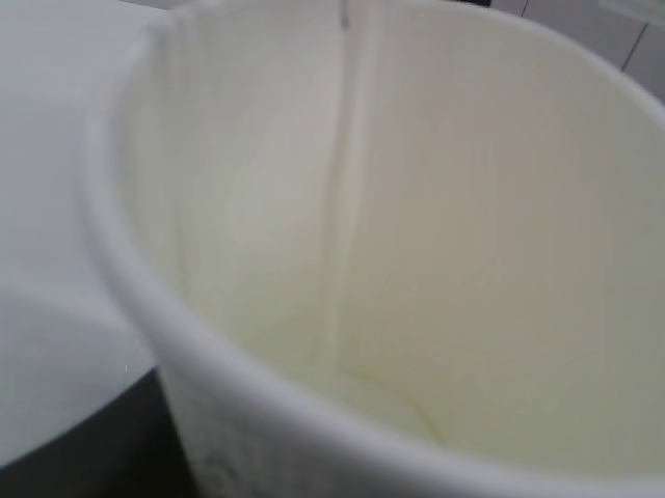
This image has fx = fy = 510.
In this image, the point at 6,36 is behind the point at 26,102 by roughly 52 millimeters.
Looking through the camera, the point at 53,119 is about 288 millimeters away.
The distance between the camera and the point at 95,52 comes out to 349 millimeters.
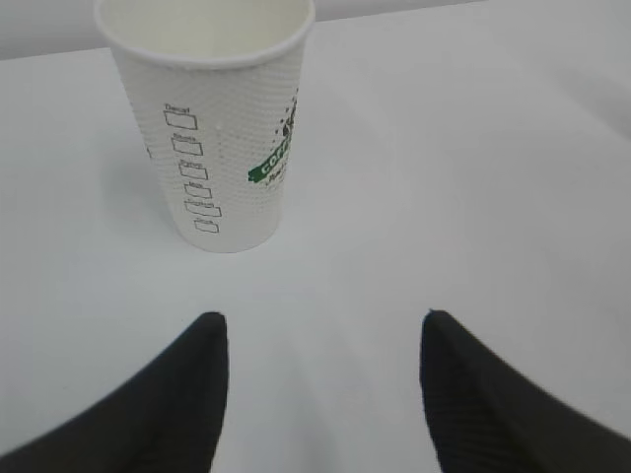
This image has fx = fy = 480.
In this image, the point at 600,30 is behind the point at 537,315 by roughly 218 millimeters.
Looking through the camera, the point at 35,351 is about 202 millimeters away.
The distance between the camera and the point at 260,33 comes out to 221 millimeters.
